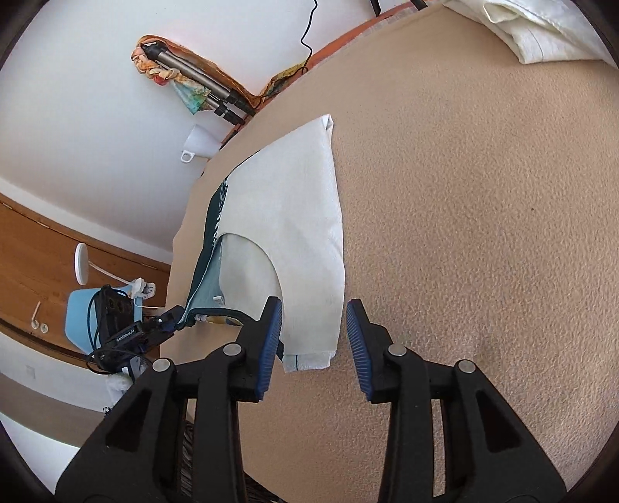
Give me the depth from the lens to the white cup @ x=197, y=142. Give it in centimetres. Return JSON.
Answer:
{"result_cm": 52.1}
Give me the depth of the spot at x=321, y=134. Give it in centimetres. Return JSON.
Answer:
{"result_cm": 19.9}
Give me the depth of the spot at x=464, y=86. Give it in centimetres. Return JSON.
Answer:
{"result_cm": 11.8}
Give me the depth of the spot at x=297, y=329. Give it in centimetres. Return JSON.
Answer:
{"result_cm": 14.0}
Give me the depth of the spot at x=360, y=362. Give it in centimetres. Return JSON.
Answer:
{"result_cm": 8.0}
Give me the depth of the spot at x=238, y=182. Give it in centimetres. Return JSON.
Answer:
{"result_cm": 23.5}
